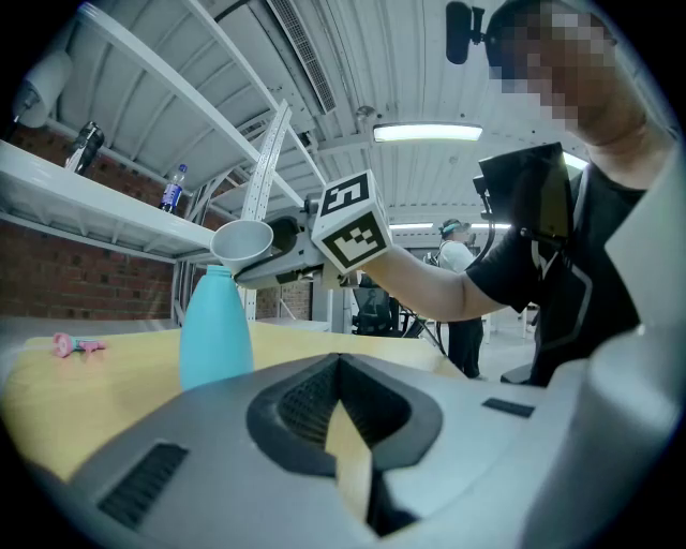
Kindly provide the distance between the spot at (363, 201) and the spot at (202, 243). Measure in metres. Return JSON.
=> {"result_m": 0.498}
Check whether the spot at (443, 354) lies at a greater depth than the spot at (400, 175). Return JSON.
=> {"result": false}
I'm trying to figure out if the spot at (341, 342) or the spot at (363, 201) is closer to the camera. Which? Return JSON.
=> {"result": "spot at (363, 201)"}
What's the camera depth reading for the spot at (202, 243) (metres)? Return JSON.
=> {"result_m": 0.383}
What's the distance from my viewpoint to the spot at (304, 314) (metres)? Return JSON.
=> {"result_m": 2.325}
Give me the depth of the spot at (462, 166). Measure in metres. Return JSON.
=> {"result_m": 1.969}
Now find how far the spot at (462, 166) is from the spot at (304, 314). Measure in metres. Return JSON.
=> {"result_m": 3.452}
